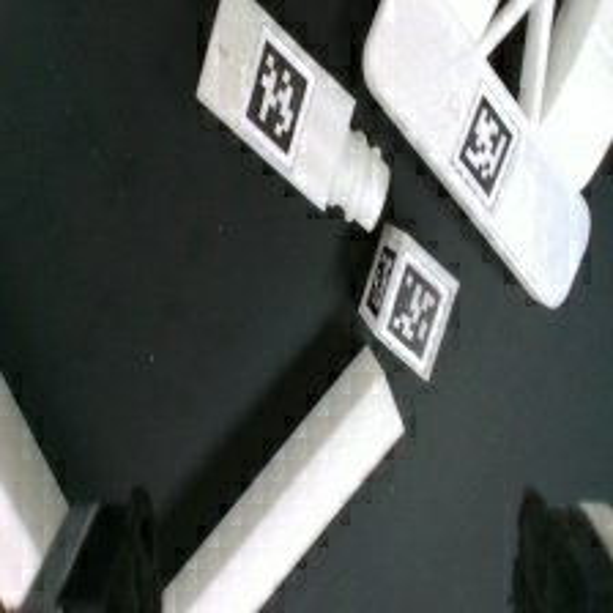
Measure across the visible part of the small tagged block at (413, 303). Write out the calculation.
Real span ≈ 4.0 cm
Edge pixels: (367, 288), (447, 315)
Span in pixels = √((447 - 367)² + (315 - 288)²) = 84 px
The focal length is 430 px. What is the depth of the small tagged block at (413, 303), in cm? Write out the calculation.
Depth = focal length × real span / span in pixels = 430 × 4.0 / 84 = 20.5 cm
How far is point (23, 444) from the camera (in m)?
0.200
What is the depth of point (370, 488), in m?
0.242
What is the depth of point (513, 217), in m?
0.213
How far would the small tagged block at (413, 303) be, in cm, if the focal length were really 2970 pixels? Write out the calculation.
Depth = focal length × real span / span in pixels = 2970 × 4.0 / 84 = 141.4 cm
